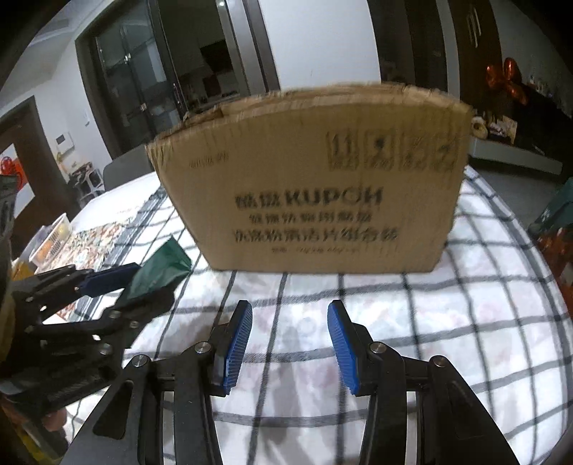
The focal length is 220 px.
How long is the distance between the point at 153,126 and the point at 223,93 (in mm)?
2211

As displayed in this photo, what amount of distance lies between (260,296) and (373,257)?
4.30 inches

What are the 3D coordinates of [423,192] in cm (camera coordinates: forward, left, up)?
(12.3, -8.7, 3.5)

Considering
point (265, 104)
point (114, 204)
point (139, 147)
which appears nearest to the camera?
point (265, 104)

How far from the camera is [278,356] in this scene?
0.160m

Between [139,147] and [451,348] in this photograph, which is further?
[139,147]

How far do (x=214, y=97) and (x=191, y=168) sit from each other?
12.766 ft

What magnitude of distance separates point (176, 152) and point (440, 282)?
24.8cm

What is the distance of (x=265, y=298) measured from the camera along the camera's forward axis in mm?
202

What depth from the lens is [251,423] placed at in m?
0.123

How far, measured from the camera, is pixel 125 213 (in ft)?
1.514

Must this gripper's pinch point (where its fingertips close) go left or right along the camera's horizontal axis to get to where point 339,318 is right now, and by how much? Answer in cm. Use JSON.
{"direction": "right", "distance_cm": 2.3}

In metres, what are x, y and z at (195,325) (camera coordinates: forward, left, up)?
(0.193, 0.092, -0.078)

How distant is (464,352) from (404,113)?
0.586ft

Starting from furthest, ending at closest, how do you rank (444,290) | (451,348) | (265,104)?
1. (265,104)
2. (444,290)
3. (451,348)

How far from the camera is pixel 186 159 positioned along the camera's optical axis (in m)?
0.136

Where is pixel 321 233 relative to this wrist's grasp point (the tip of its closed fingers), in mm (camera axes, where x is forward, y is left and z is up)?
(38, -23, 46)

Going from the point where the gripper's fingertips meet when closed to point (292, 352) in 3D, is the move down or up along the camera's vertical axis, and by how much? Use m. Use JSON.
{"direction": "down", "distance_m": 0.048}

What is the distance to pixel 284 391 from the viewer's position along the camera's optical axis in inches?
5.47

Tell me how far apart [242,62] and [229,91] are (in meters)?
2.249

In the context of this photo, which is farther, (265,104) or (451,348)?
(265,104)

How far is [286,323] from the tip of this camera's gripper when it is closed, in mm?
59

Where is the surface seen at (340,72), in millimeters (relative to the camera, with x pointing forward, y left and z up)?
(938, -287, 981)

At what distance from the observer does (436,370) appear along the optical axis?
0.198 ft

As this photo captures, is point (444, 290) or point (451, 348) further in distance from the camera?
point (444, 290)

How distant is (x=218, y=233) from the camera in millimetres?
188

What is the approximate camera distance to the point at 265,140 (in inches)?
4.70
